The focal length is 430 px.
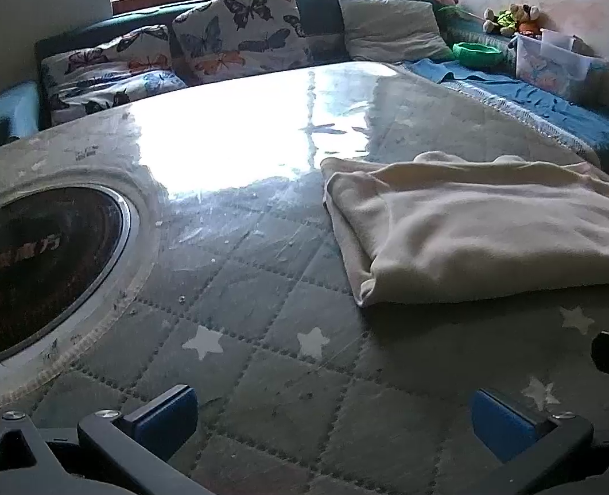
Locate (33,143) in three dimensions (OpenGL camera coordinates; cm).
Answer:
(-39.6, 15.9, -51.9)

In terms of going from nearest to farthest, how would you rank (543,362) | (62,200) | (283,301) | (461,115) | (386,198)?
(543,362) < (283,301) < (386,198) < (62,200) < (461,115)

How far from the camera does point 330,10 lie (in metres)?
2.066

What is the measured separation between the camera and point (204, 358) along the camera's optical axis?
0.738ft

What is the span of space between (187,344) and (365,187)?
172mm

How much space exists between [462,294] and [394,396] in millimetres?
77

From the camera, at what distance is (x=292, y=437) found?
7.28 inches

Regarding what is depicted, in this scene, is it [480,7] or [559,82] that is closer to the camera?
[559,82]

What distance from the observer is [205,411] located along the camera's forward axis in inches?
7.77

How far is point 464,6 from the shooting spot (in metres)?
2.322

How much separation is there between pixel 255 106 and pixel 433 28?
6.970ft

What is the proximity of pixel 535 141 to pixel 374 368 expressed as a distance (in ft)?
1.318

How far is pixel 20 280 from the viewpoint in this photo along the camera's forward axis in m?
0.289

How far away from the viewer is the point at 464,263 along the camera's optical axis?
9.43 inches

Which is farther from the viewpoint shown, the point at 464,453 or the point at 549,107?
the point at 549,107

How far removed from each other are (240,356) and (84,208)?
24.6 centimetres

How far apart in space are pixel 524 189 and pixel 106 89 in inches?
68.16

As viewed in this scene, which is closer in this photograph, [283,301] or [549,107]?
[283,301]

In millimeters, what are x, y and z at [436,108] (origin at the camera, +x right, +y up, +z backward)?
(174, 190, -536)

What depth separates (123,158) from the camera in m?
0.442

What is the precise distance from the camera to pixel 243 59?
1.885m

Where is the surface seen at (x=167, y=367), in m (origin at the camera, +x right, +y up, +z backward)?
(-0.076, -0.064, -0.220)

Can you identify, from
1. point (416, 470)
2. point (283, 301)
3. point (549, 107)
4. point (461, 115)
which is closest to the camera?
point (416, 470)
